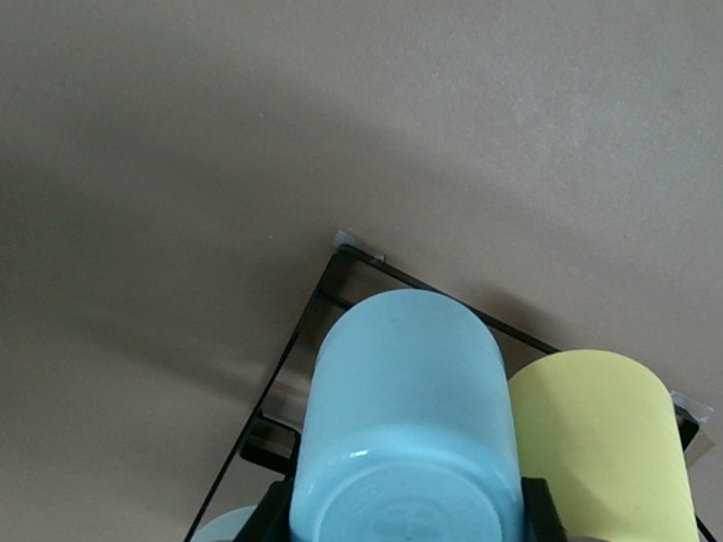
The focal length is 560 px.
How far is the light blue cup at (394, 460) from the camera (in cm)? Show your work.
Actual size ≈ 5.4 cm
Edge pixels: (299, 460), (516, 460)
Size in pixels = 516 - 299 = 217 px
Distance = focal length × actual size / size in pixels = 560 × 5.4 / 217 = 13.9 cm
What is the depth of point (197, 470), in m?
0.315
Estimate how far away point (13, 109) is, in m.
0.253
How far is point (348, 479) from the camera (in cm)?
12.7
